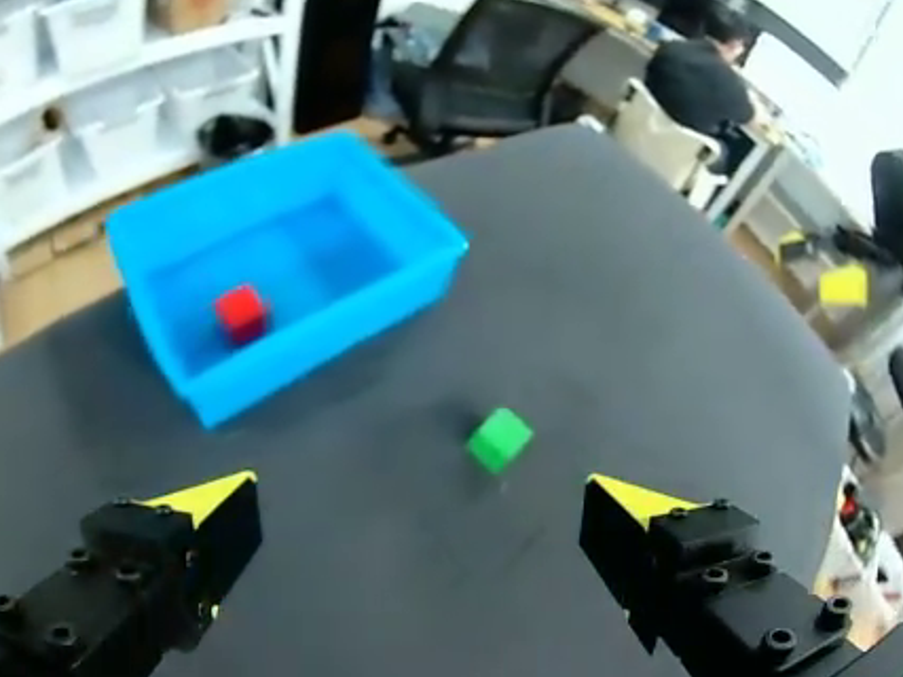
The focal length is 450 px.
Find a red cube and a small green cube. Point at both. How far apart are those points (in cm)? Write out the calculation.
Red cube: pixel (244, 316), depth ≈ 29.3 cm
Small green cube: pixel (502, 434), depth ≈ 29.0 cm
Difference across the image ≈ 19.4 cm
Depth difference = 29.3 − 29.0 = 0.3 cm
Distance = √(difference across the image² + depth difference²) = √(19.4² + 0.3²) = 19.4 cm
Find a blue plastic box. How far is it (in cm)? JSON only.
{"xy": [314, 223], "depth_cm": 39.9}
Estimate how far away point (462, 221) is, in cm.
45.7
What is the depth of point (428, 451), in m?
0.300
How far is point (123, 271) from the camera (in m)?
0.243
